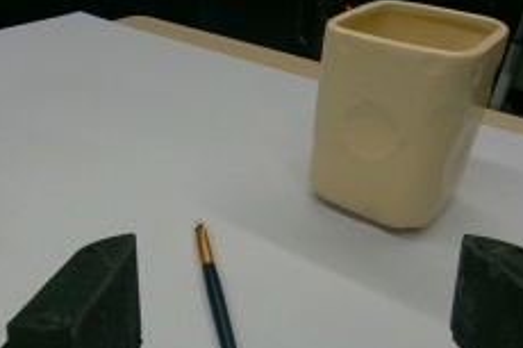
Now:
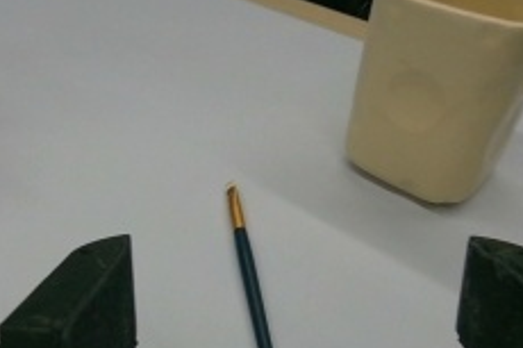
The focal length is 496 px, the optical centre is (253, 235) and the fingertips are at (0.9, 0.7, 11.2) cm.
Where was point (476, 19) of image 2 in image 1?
[418, 50]
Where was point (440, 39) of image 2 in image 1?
[386, 71]
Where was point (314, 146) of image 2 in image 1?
[280, 182]
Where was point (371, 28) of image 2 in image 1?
[324, 66]
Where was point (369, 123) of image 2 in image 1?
[330, 155]
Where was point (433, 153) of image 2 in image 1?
[392, 180]
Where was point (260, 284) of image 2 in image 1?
[230, 318]
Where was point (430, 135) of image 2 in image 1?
[389, 162]
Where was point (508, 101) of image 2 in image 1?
[457, 126]
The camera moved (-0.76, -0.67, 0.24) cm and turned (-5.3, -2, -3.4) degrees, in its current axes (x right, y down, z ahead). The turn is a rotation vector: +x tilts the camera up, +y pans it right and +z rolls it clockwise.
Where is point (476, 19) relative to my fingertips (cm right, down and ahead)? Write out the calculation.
Match in image 1: (418, 50)
Lens distortion: small
Without the rotation = (418, 50) rotated by (5.3, 2, 3.4) degrees = (457, 4)
Shift in x = 457 - 476 = -19 px
Pixels from centre = 457 - 253 = 204 px
Depth = (focal length · move right - pixels from centre · move ahead) / shift = (496 · (-0.76) - 204 · 0.24) / (-19) = (-376.96 - 48.96) / (-19) = -425.92 / (-19) = 22.4 cm
Right of the camera = (x - centre x) · depth / focal length = (476 - 253) · 22.4 / 496 = 10.1 cm
Down from the camera = (y - centre y) · depth / focal length = (19 - 235) · 22.4 / 496 = -9.8 cm
From the fingertips = (right, down, depth) - fingertips = (10.1, -9.8, 22.4) - (0.9, 0.7, 11.2) = (9.2, -10.5, 11.2) cm
Between the fingers? no
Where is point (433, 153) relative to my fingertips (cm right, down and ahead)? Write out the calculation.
Match in image 1: (392, 180)
Lens distortion: small
Without the rotation = (392, 180) rotated by (5.3, 2, 3.4) degrees = (417, 141)
Shift in x = 417 - 433 = -16 px
Pixels from centre = 417 - 253 = 164 px
Depth = (focal length · move right - pixels from centre · move ahead) / shift = (496 · (-0.76) - 164 · 0.24) / (-16) = (-376.96 - 39.36) / (-16) = -416.32 / (-16) = 26.0 cm
Right of the camera = (x - centre x) · depth / focal length = (433 - 253) · 26.0 / 496 = 9.4 cm
Down from the camera = (y - centre y) · depth / focal length = (153 - 235) · 26.0 / 496 = -4.3 cm
From the fingertips = (right, down, depth) - fingertips = (9.4, -4.3, 26.0) - (0.9, 0.7, 11.2) = (8.5, -5.0, 14.8) cm
Between the fingers? no
